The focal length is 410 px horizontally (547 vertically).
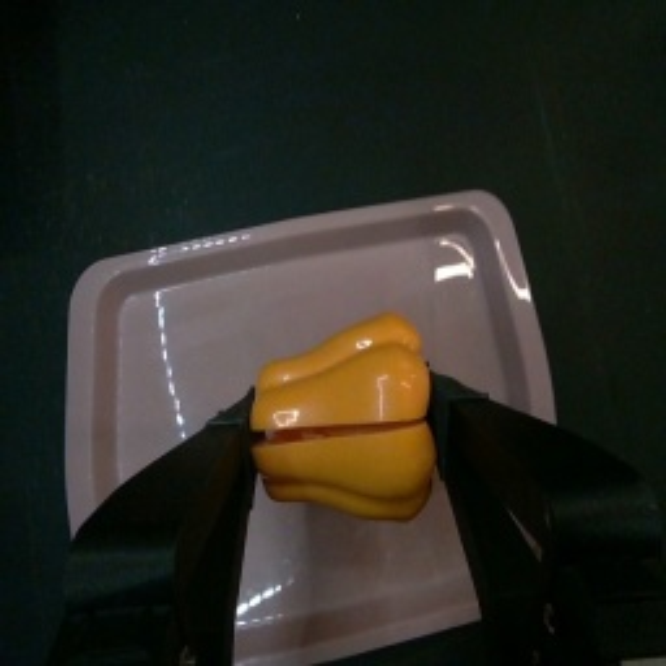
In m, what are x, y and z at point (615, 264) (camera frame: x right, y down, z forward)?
(0.144, -0.028, 0.207)

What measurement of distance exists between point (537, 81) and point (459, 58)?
0.043 metres

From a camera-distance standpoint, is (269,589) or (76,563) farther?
(269,589)

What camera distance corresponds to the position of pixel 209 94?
20.8 cm

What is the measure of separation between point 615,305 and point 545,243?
0.043 meters

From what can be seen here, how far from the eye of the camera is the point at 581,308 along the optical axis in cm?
20.5

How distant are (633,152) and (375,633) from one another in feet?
0.734

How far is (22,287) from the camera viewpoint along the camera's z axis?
19.7 cm

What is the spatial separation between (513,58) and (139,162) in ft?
0.654

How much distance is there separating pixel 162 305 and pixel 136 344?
1.9 cm

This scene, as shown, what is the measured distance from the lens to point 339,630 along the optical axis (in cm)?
18.5

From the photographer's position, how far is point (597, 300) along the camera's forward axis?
0.205 meters

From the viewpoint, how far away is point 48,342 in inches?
7.67

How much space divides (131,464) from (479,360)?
0.561 ft

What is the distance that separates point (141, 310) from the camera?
0.646 feet

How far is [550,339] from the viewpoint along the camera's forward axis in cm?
20.3

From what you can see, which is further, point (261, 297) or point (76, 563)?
point (261, 297)

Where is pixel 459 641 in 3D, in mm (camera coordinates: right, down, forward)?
(58, 107, 189)

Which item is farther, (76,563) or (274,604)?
(274,604)

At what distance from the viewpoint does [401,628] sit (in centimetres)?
18.0

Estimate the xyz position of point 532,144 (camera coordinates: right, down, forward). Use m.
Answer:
(0.103, -0.075, 0.211)
